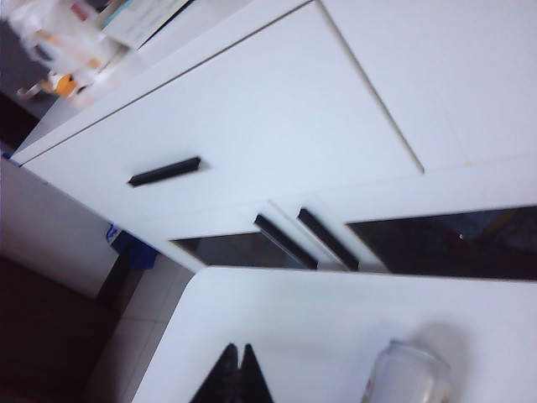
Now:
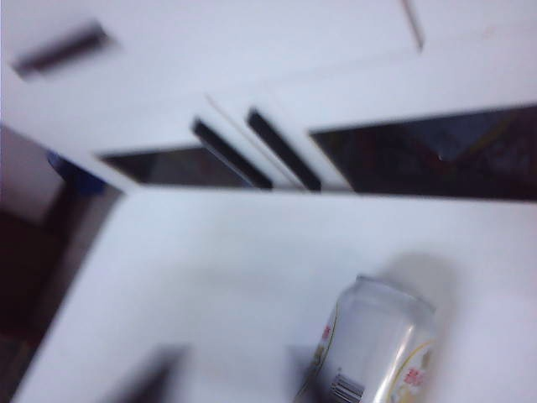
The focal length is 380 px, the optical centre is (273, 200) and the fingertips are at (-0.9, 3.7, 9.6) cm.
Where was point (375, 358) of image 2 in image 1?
[405, 402]
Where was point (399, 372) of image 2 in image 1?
out of view
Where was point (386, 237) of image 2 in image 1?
[413, 308]
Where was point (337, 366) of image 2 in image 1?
out of view
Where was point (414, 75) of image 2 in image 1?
[421, 187]
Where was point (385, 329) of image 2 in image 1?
[412, 381]
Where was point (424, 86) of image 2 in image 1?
[430, 194]
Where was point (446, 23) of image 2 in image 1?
[438, 159]
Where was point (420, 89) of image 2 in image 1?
[428, 196]
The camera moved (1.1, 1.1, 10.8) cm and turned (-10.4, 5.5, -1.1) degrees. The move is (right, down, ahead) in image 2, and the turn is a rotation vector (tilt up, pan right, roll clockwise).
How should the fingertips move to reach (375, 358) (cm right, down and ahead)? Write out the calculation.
In image 1: (405, 402)
Lens distortion: small
Corrected for the turn = (405, 402) rotated by (10.4, -5.5, 1.1) degrees = (354, 318)
Shift in y = 318 - 358 = -40 px
Pixels from centre = 318 - 200 = 118 px
Depth = (focal length · move down - pixels from centre · move ahead) / shift = (380 · 1.1 - 118 · 10.8) / (-40) = (418 - 1274.4) / (-40) = -856.4 / (-40) = 21.4 cm
Right of the camera = (x - centre x) · depth / focal length = (375 - 273) · 21.4 / 380 = 5.7 cm
Down from the camera = (y - centre y) · depth / focal length = (358 - 200) · 21.4 / 380 = 8.9 cm
From the fingertips = (right, down, depth) - fingertips = (5.7, 8.9, 21.4) - (-0.9, 3.7, 9.6) = (6.6, 5.2, 11.8) cm
Between the fingers? no
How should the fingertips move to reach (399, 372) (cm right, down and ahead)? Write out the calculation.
In image 1: out of view, so can't triangulate
Estimated depth ≈ 22.0 cm
Right of the camera = (x - centre x) · depth / focal length = (399 - 273) · 22.0 / 380 = 7.3 cm
Down from the camera = (y - centre y) · depth / focal length = (372 - 200) · 22.0 / 380 = 10.0 cm
From the fingertips = (right, down, depth) - fingertips = (7.3, 10.0, 22.0) - (-0.9, 3.7, 9.6) = (8.2, 6.3, 12.4) cm
Between the fingers? no
